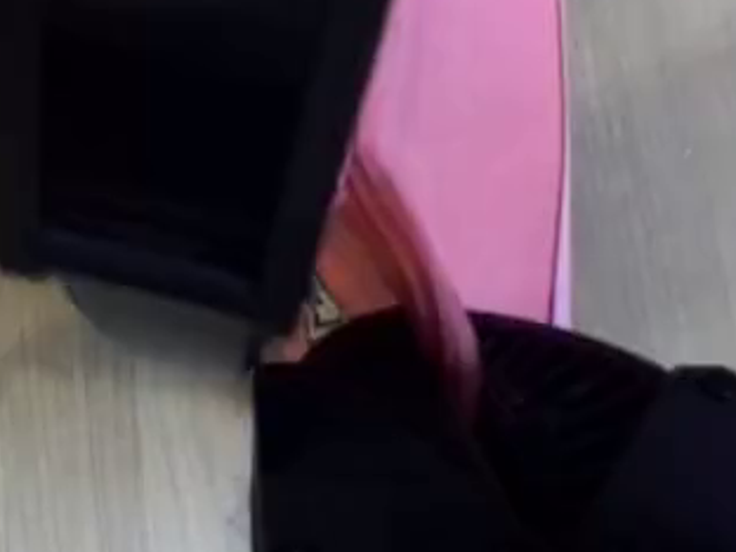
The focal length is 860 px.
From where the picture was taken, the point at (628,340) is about 275 millimeters away.
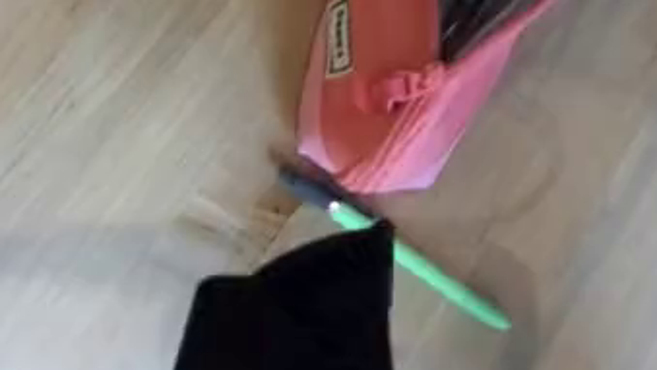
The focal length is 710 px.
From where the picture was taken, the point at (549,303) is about 381 millimeters away.
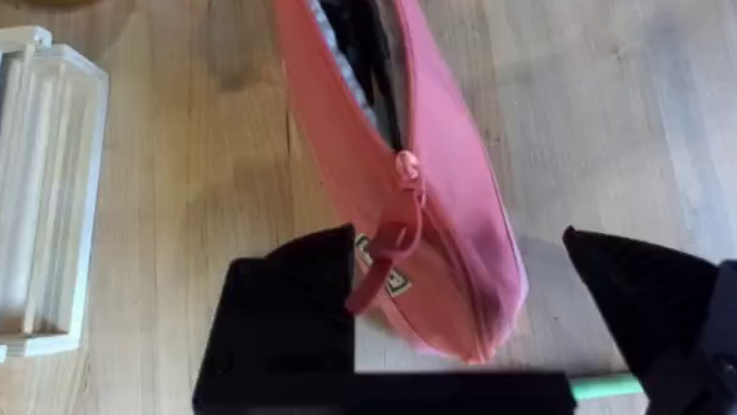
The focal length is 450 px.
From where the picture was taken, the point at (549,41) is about 293 millimeters away.
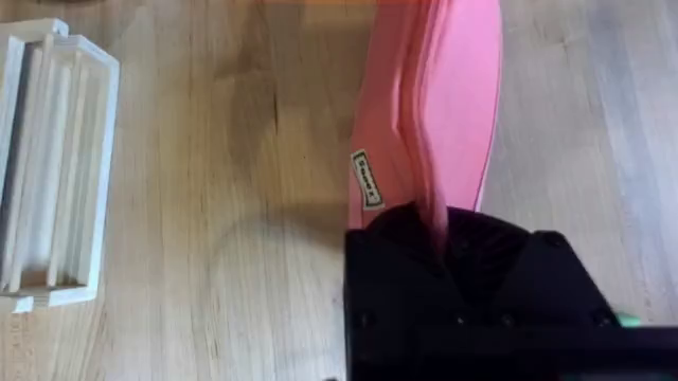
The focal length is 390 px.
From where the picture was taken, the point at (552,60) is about 275 millimeters away.
